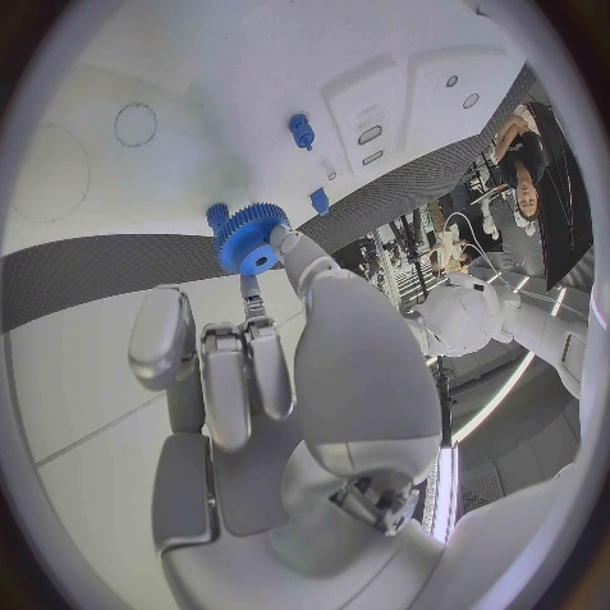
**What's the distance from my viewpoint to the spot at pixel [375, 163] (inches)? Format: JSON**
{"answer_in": 6.6}

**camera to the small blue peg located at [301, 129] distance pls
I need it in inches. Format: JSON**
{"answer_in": 3.7}

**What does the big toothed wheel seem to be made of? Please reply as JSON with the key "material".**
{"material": "plastic"}

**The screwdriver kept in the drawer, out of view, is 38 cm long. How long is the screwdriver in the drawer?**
38 cm

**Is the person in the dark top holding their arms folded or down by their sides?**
Folded

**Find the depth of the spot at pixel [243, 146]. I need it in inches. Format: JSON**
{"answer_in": 3.9}

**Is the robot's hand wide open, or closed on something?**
Closed on something

